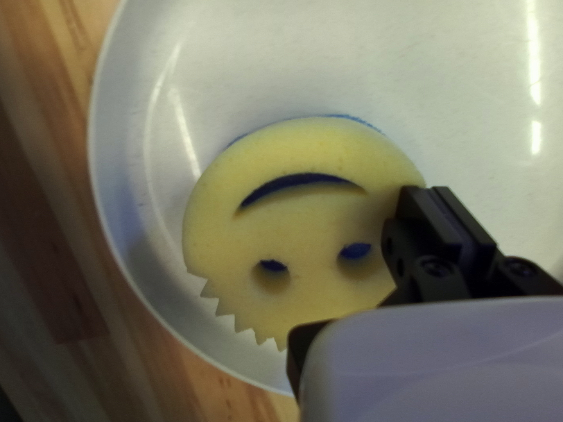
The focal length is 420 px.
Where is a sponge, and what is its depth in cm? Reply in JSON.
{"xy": [304, 234], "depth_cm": 16.5}
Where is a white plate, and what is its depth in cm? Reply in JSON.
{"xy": [460, 79], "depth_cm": 17.8}
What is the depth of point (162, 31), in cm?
17.2
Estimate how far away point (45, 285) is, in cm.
23.1
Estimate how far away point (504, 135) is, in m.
0.187
